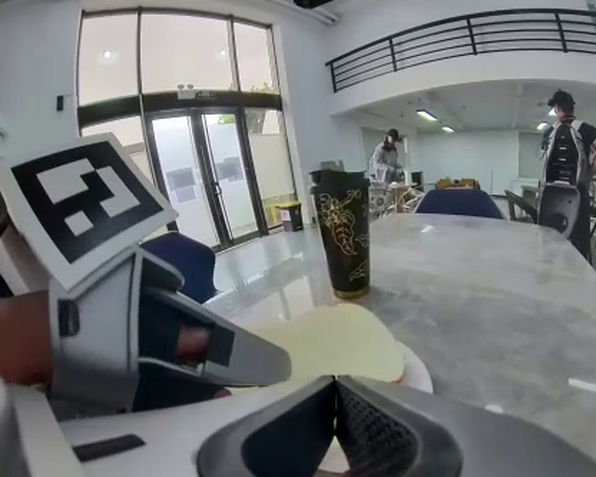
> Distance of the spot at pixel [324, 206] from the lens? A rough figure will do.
Roughly 30 cm.
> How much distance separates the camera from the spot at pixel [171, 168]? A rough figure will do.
Its depth is about 309 cm.
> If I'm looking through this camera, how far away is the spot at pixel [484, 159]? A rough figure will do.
It's roughly 412 cm from the lens.
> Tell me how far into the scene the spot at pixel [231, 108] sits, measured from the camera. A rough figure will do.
It's 346 cm away.
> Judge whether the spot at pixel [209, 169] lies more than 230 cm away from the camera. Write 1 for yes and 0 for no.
1
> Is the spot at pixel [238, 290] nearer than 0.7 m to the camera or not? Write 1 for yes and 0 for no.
1
